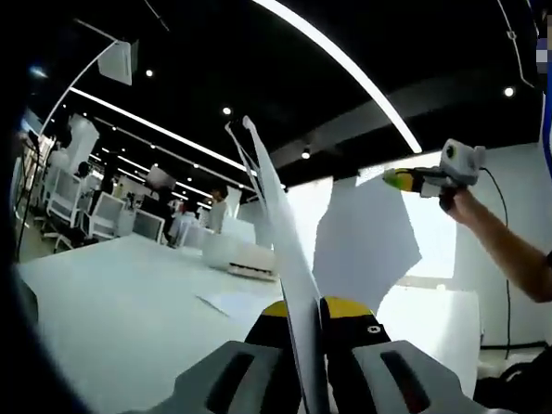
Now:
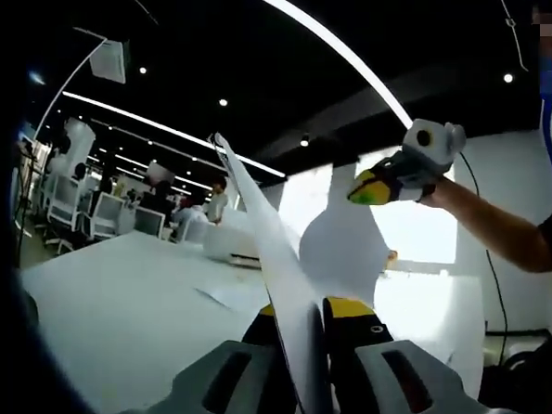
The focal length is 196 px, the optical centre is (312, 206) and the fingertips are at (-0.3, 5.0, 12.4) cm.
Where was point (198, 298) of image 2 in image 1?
[197, 304]
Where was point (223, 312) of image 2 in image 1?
[221, 319]
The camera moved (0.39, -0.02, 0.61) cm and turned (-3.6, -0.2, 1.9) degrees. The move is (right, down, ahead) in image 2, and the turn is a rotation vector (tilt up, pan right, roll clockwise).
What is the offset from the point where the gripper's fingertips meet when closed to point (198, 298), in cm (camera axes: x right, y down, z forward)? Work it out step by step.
Match in image 1: (197, 304)
Lens distortion: too large to triangulate
Depth ≈ 26.5 cm
Right of the camera ≈ -19.3 cm
Down from the camera ≈ 15.6 cm
Offset = (right, down, depth) - fingertips = (-19.3, 15.6, 26.5) - (-0.3, 5.0, 12.4) = (-19.0, 10.6, 14.1) cm
Between the fingers? no
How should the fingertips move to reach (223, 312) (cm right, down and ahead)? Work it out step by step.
Match in image 1: (221, 319)
Lens distortion: too large to triangulate
Depth ≈ 24.2 cm
Right of the camera ≈ -13.5 cm
Down from the camera ≈ 15.9 cm
Offset = (right, down, depth) - fingertips = (-13.5, 15.9, 24.2) - (-0.3, 5.0, 12.4) = (-13.2, 10.9, 11.8) cm
Between the fingers? no
